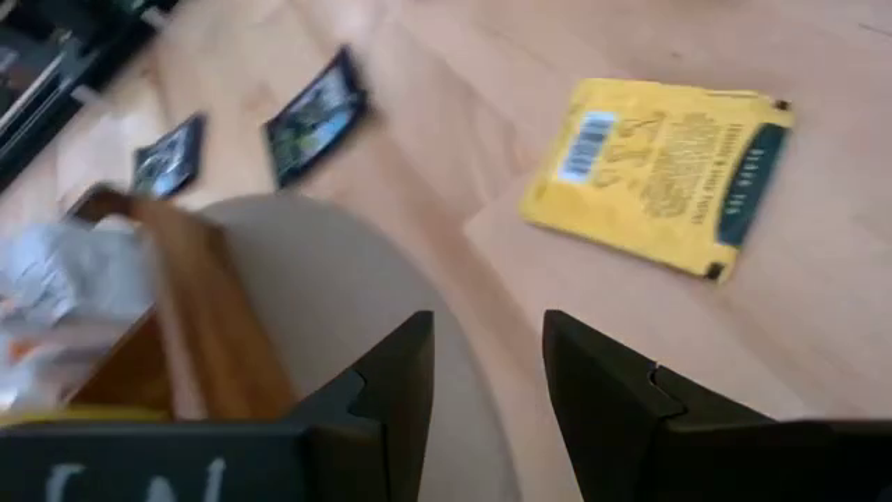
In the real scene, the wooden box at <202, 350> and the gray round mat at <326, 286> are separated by 5.8 cm, point to point.
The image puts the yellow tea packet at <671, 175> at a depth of 15.2 cm.
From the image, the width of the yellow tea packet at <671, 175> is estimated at 7.2 cm.
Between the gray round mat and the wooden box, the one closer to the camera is the wooden box.
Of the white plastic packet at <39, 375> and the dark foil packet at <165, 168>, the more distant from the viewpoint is the dark foil packet.
